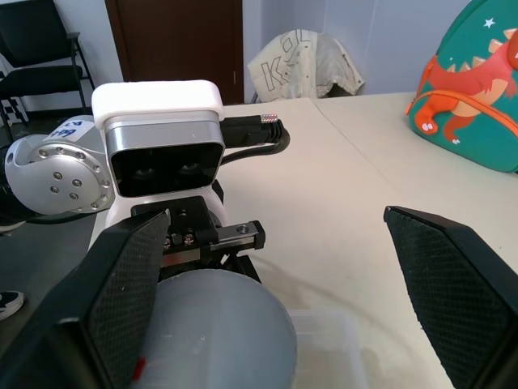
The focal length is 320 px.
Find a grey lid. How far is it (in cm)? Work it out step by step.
Pixel: (212, 331)
Opposite edges: (148, 329), (294, 329)
Apparent size = 294 - 148 = 146 px
True size: about 4.0 cm
Depth = focal length * true size / apparent size = 320 * 4.0 / 146 = 8.8 cm
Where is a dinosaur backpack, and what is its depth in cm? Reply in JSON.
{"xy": [474, 89], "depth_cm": 48.0}
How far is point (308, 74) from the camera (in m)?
1.22
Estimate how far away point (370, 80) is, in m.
1.12
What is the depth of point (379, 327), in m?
0.27
